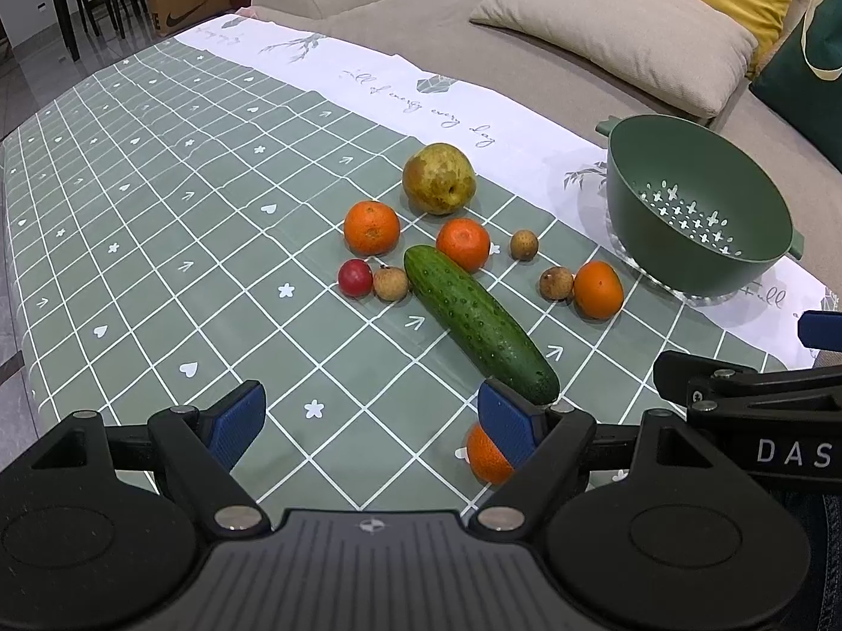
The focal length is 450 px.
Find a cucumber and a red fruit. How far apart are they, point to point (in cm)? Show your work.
Cucumber: at (463, 306), depth ≈ 29.4 cm
Red fruit: at (353, 274), depth ≈ 33.4 cm
Offset in the image plane ≈ 7.8 cm
Depth offset = 33.4 - 29.4 = 4.0 cm
Distance = √(offset in the image plane² + depth offset²) = √(7.8² + 4.0²) = 8.8 cm
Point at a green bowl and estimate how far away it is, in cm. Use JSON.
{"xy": [700, 217], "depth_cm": 37.3}
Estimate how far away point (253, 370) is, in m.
0.312
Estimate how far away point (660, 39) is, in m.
0.466
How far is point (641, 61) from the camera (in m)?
0.469
